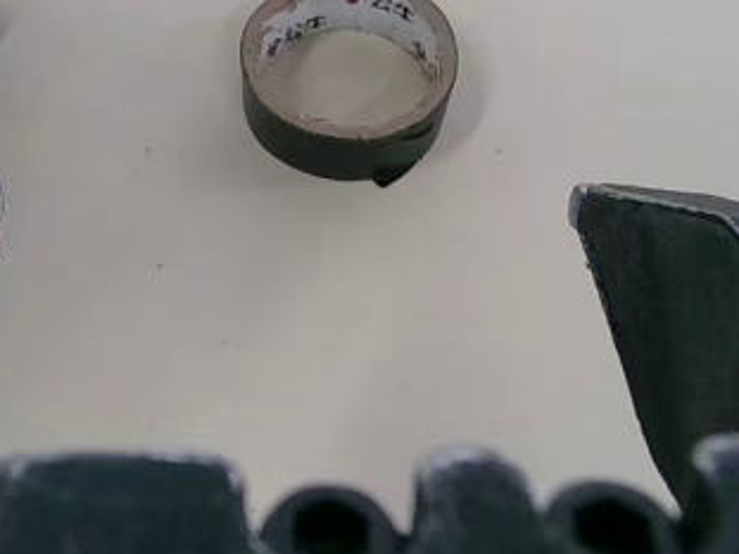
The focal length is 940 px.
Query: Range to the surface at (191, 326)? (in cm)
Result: 20.6 cm
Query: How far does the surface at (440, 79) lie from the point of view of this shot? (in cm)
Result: 22.3 cm
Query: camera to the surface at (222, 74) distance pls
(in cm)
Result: 23.7 cm
